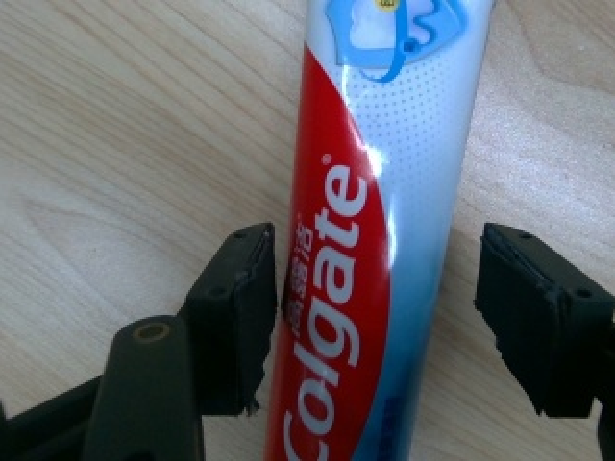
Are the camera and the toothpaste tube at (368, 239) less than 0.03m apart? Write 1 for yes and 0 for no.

0

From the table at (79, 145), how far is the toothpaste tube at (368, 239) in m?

0.103

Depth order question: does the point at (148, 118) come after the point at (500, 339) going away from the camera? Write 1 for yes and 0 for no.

1

